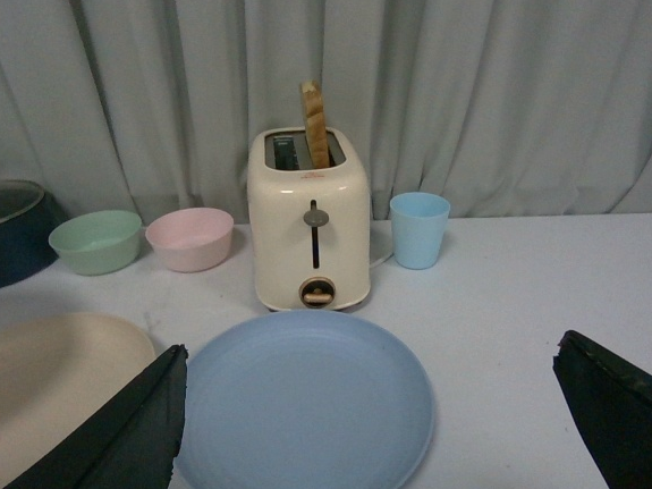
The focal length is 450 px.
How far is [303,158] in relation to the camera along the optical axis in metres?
0.52

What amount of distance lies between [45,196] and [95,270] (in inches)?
5.67

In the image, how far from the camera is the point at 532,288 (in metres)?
0.57

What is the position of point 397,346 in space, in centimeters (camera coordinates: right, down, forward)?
(7.1, 10.1, 44.9)

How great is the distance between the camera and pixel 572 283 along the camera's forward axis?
581 mm

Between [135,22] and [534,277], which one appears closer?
[135,22]

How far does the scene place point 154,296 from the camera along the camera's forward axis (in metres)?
0.57

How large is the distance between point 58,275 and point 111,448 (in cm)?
63.9

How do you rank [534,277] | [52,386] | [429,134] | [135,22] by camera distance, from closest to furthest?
[52,386] → [135,22] → [534,277] → [429,134]

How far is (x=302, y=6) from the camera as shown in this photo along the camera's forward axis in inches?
21.37

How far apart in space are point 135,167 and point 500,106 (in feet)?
1.73

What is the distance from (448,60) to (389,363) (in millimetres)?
386

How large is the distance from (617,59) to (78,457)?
72.3 cm

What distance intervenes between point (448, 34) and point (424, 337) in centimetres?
36.9

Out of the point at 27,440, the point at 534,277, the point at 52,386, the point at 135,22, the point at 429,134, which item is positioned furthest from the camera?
the point at 429,134

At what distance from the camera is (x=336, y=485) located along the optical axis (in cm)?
34.5

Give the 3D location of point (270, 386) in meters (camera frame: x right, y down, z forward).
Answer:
(-0.053, 0.136, 0.431)

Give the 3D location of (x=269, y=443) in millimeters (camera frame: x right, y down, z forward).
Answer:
(-48, 167, 377)

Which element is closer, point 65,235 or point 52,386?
point 52,386

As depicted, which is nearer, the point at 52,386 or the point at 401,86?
the point at 52,386

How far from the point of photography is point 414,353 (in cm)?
47.3

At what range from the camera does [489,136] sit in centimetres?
64.2

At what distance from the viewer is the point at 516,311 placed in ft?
1.75
